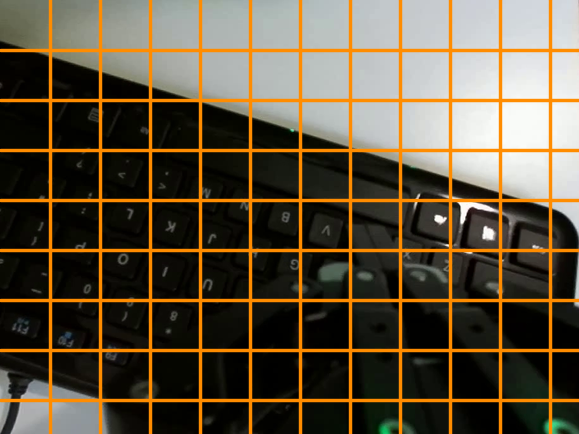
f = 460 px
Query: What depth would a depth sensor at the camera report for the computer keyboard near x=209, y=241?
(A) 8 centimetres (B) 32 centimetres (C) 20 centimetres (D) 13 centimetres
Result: C
